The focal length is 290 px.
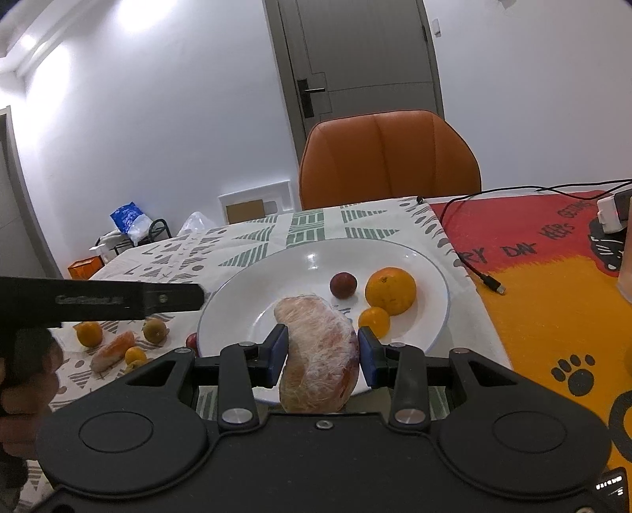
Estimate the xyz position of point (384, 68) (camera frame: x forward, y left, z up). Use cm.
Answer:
(136.8, -33.0, 106.9)

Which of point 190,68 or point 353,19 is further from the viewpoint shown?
point 190,68

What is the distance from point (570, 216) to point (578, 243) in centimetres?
9.9

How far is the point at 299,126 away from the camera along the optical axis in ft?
5.089

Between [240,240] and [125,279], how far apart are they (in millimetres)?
229

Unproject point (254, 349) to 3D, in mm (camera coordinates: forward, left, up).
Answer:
(96, 24, -31)

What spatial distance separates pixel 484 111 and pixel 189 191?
1.728 metres

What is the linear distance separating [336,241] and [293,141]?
1447 millimetres

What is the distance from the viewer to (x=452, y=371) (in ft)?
0.258

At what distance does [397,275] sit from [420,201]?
258 mm

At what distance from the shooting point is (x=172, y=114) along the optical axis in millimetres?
1490

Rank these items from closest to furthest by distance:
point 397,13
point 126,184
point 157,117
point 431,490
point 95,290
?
point 431,490
point 95,290
point 397,13
point 157,117
point 126,184

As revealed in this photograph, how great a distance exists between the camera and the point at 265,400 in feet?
0.483

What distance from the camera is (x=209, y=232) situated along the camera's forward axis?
1.816ft

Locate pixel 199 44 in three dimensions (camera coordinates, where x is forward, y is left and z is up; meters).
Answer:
(1.285, 0.742, 1.281)

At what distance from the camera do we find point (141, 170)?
165.8 cm

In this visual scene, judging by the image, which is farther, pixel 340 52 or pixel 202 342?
pixel 340 52

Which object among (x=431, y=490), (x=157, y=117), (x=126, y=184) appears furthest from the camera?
(x=126, y=184)

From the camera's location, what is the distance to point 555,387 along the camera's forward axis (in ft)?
0.487

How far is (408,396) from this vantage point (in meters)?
0.064

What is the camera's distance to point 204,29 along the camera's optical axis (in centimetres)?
123.5

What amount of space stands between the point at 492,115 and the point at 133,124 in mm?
2051
